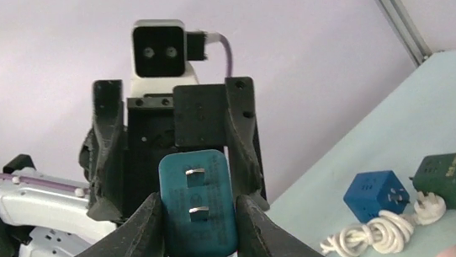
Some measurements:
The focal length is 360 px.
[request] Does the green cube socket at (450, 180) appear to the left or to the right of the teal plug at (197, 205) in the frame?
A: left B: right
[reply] B
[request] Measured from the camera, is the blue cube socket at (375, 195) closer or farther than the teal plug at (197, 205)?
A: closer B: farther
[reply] B
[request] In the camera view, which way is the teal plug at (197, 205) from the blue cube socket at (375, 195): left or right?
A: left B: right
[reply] A
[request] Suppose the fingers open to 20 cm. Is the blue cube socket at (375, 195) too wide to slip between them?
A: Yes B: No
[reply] B
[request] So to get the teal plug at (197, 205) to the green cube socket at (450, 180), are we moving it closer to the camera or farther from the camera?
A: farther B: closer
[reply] A
